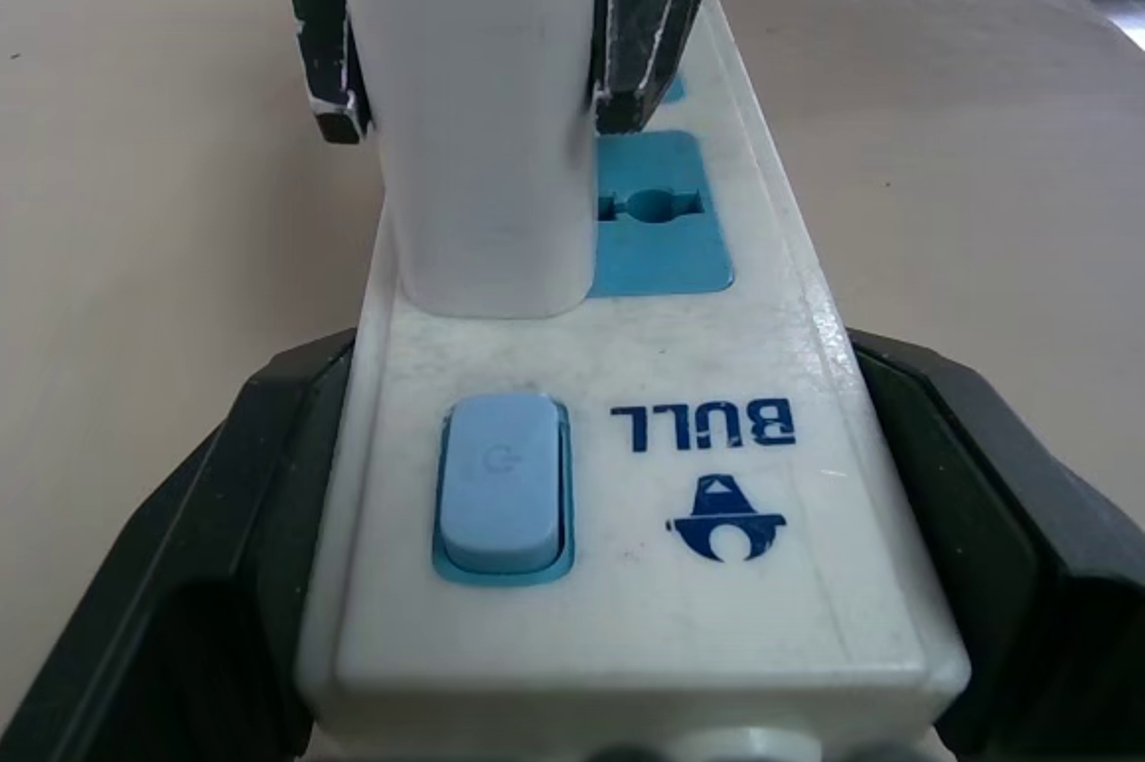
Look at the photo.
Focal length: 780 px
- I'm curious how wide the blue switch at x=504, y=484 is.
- Looks like 0.012 metres.
